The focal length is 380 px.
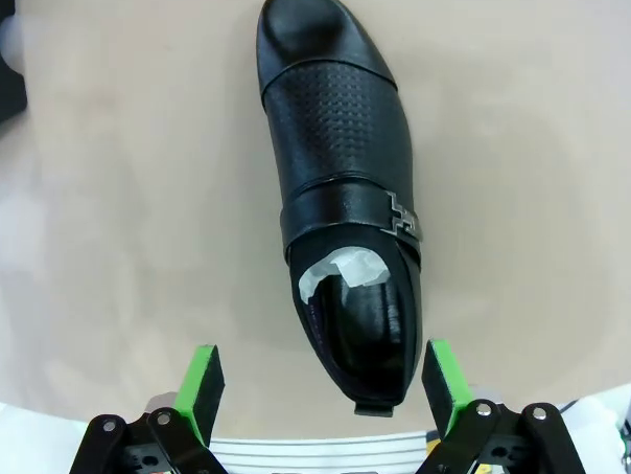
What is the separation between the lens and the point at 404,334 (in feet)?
0.64

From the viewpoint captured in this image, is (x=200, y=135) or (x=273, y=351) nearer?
(x=200, y=135)

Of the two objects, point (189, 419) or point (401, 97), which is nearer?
point (189, 419)

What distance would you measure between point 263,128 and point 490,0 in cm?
19.1

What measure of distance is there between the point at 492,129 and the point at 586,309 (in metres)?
0.18

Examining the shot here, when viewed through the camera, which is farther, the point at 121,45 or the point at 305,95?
the point at 121,45

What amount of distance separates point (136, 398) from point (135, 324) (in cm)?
11.2

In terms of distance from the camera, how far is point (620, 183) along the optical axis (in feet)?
0.74

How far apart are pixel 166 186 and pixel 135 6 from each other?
0.522 feet

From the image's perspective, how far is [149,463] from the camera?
86 millimetres

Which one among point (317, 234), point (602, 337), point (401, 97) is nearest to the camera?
point (317, 234)

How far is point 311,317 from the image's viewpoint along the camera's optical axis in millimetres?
202

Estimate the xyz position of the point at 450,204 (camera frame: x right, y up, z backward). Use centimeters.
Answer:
(9.7, 2.3, -26.0)

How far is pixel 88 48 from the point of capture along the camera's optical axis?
0.27m

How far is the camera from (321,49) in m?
0.21

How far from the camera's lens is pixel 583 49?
204 mm

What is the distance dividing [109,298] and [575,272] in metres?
0.43

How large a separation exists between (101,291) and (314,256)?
27.0 cm

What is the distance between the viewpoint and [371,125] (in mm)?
203

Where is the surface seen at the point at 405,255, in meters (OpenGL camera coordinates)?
(0.048, -0.010, -0.195)

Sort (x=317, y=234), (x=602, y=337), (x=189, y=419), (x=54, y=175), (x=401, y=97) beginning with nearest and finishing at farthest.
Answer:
(x=189, y=419) < (x=317, y=234) < (x=401, y=97) < (x=602, y=337) < (x=54, y=175)

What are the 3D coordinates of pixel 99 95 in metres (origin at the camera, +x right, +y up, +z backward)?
(-0.189, 0.124, -0.278)

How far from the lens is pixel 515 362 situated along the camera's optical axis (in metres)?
0.29
